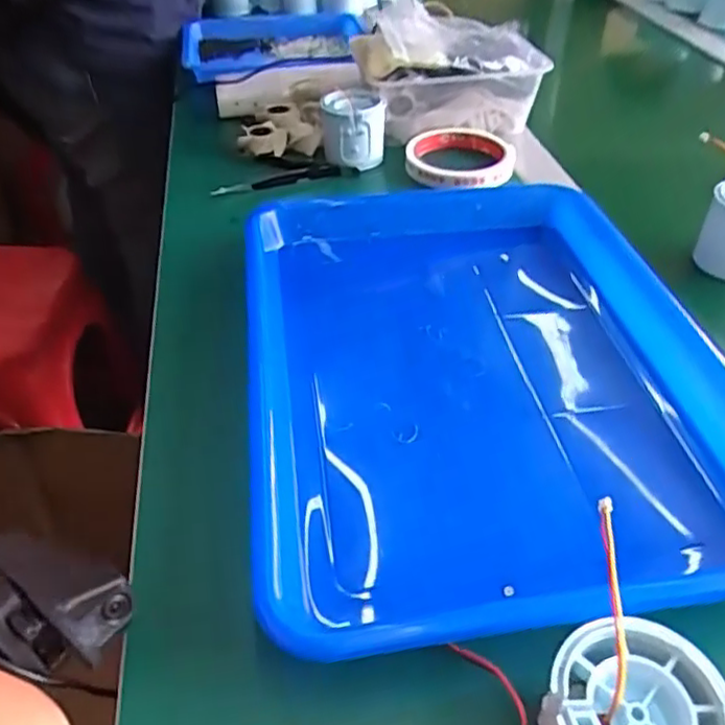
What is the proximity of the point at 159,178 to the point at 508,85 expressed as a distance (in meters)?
0.467

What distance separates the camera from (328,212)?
0.477 m

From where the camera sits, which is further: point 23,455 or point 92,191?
point 92,191

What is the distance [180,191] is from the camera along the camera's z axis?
577mm

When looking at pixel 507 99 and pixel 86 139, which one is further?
pixel 86 139

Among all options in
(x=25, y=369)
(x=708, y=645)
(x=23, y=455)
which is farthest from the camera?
(x=25, y=369)

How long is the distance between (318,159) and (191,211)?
0.120 m

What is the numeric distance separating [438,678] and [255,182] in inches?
16.71

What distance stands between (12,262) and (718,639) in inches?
38.55

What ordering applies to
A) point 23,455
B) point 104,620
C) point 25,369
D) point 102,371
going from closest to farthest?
point 104,620 < point 23,455 < point 25,369 < point 102,371

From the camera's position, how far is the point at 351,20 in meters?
0.836

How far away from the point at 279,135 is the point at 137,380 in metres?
0.532

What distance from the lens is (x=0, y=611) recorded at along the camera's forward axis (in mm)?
238

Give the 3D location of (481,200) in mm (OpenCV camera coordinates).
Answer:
(88, -120, 495)

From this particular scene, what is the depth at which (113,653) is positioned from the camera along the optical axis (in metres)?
0.252

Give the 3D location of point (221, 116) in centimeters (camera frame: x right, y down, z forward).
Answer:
(-13.9, -24.3, 66.1)

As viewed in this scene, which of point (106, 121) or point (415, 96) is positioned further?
point (106, 121)

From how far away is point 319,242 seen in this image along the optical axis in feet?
1.599

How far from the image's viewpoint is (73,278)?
3.285 ft

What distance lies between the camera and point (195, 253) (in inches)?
24.11

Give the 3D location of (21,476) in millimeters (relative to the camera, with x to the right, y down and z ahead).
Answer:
(-418, 140, 820)

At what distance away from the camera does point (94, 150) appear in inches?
34.56

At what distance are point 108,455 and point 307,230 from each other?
486mm
